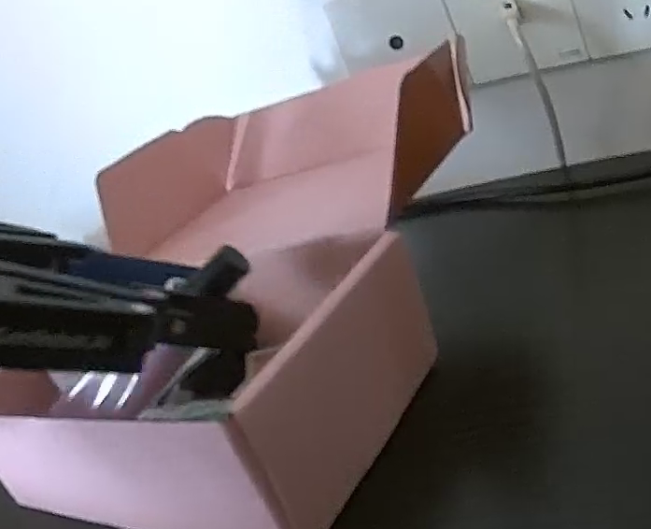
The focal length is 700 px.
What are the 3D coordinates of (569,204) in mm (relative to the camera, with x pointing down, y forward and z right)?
(-40, 396, 145)

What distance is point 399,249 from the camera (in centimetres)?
25.6

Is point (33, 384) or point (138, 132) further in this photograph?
point (138, 132)

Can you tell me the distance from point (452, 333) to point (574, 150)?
23.1 cm

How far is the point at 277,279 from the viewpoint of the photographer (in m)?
0.301

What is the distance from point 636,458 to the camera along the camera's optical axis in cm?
18.8

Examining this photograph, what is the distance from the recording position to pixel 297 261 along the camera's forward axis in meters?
0.292

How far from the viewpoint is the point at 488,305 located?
31.6cm

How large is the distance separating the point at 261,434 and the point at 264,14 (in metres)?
0.404

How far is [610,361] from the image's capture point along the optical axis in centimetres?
23.8

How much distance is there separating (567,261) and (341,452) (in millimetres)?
173

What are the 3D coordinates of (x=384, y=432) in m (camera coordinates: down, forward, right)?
(0.058, 0.237, 0.021)

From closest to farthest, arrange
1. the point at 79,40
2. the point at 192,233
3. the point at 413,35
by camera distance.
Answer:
1. the point at 192,233
2. the point at 413,35
3. the point at 79,40

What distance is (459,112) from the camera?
0.313 meters

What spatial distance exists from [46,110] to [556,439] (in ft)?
1.816

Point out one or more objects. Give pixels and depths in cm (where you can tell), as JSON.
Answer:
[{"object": "lilac tube", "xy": [160, 367]}, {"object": "pink box", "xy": [167, 481], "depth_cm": 20.7}]

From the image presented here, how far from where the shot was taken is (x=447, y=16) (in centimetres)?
46.0

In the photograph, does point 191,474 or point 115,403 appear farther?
point 115,403
